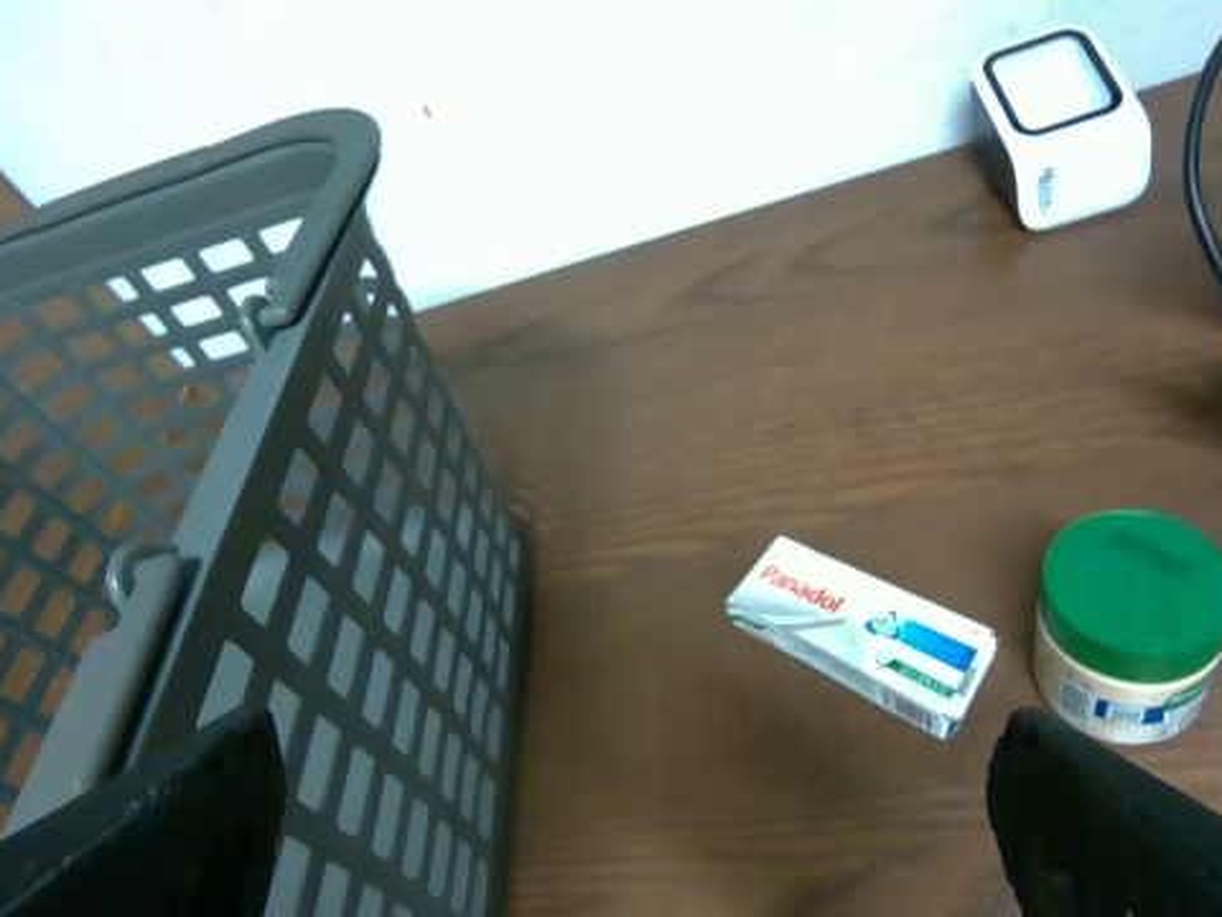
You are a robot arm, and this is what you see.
Poking the green-lidded jar so it moves toward the image's vertical centre line: left or right side?
Answer: right
With col = int(2 * x / width), which index would the white Panadol box @ (861,627) get, column 0 or column 1?
Answer: column 1
